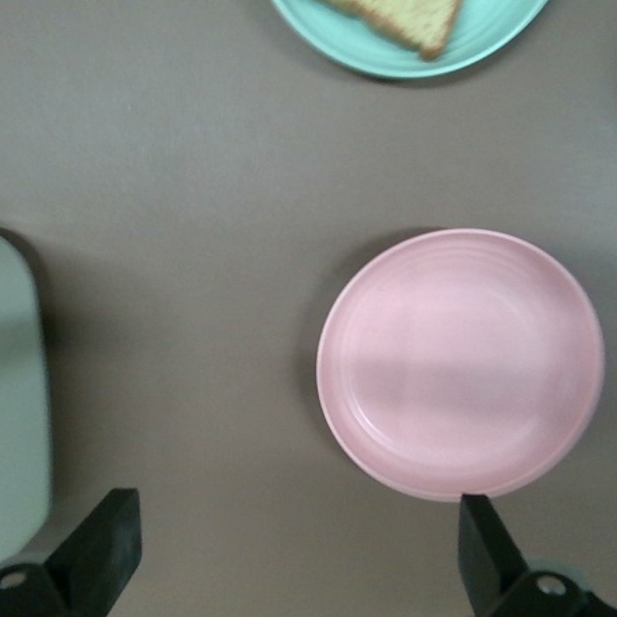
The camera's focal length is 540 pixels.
In this wrist-cam shot, is the pink plate at pixel (x=462, y=347) on the left or the right side of the fingers?
=> right
Project the fingertip-to-pink plate at pixel (x=462, y=347) vector onto the approach axis: how long is it? Report lengths in m.
=> 0.239 metres
If I wanted my jaws lined up with the blue plate at pixel (x=500, y=7), how far would I slide sideways? Report lengths in m.
=> right by 0.116 metres
how far is the blue plate at pixel (x=500, y=7) in front of gripper along the direction its pointing
Report lengths in m.
=> 0.201 metres
Looking through the gripper camera, what's the vertical distance between the gripper's aim line and the pink plate at pixel (x=462, y=347)? Report lengths in m.
=> up by 0.019 metres
